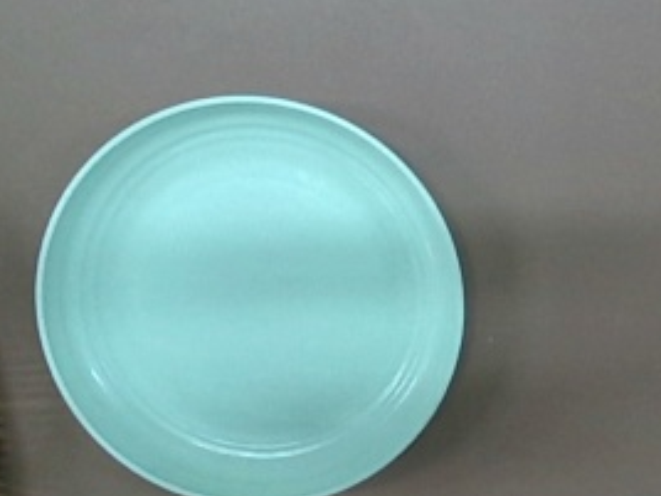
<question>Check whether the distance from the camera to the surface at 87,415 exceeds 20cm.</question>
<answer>Yes.</answer>
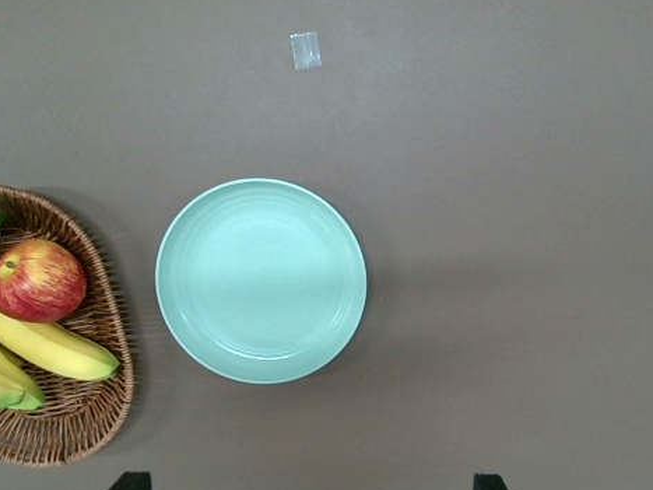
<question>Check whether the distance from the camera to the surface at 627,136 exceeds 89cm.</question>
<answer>No.</answer>
